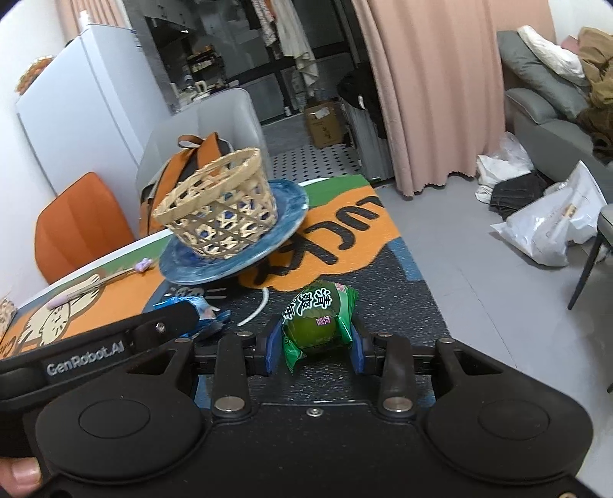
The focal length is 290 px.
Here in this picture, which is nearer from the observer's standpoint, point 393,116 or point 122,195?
point 122,195

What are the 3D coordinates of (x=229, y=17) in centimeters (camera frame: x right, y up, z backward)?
(-93.4, 258.9, -224.7)

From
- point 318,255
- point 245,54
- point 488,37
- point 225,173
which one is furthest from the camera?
point 245,54

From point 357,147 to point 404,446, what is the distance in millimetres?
1724

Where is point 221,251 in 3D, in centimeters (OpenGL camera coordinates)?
(-8.1, 0.1, -23.9)

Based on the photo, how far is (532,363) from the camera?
66.0 cm

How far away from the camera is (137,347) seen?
0.11 m

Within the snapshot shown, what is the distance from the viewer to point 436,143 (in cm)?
136.2

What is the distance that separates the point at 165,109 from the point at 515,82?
6.382 feet

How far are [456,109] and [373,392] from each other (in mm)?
1574

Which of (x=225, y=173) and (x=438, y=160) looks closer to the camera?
(x=225, y=173)

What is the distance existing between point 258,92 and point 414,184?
2.08m

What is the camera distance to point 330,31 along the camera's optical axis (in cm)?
228.4

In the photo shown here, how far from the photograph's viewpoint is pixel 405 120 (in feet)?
4.13

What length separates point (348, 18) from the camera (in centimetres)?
207.8

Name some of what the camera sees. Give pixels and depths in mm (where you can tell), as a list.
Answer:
- basket [218, 214]: 215 mm
- blue packet [207, 310]
- green snack packet [315, 318]: 126 mm

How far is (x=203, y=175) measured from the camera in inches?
11.59

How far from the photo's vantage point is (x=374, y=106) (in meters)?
1.35
